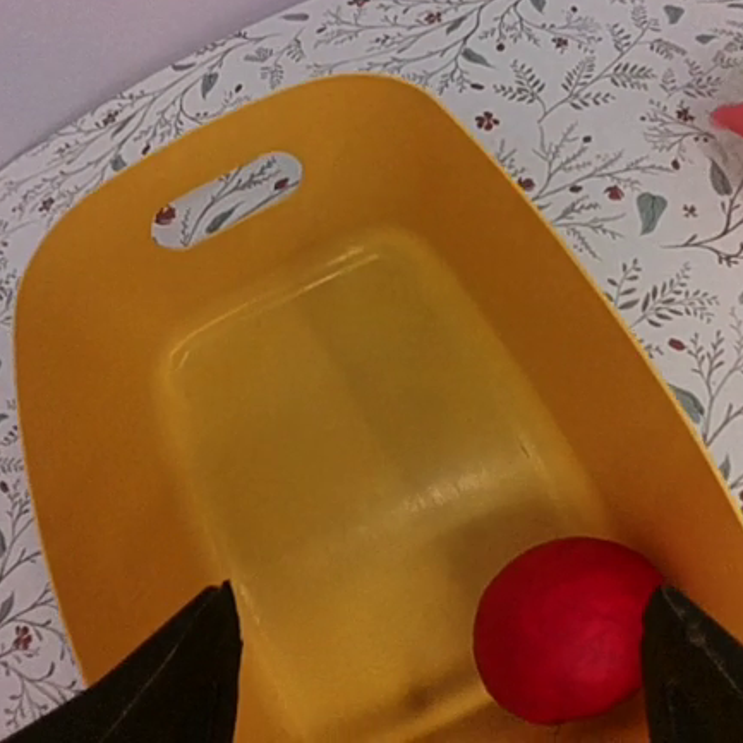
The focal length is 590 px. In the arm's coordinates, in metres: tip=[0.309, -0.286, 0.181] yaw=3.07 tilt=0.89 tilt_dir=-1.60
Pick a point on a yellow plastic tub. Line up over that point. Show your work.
Yellow plastic tub: at (333, 407)
Where the gripper would land: (460, 597)
Offset right in the picture ≈ -0.064 m
Offset up in the picture ≈ 0.096 m
Picture right, in the arm's axes = (cos(yaw), sin(yaw)) = (cos(3.07), sin(3.07)) = (-0.997, 0.072)
Picture up, in the arm's axes = (-sin(yaw), cos(yaw)) = (-0.072, -0.997)
Move = offset right * picture right + offset up * picture up = -0.064 * (-0.997, 0.072) + 0.096 * (-0.072, -0.997) = (0.057, -0.100) m
Goal = tip + move = (0.309, -0.286) + (0.057, -0.100) = (0.366, -0.386) m
Distance to move = sqrt(0.057^2 + (-0.100)^2) = 0.115 m
Lined up to begin with (within 0.02 m)? 0.115 >= 0.02, so no
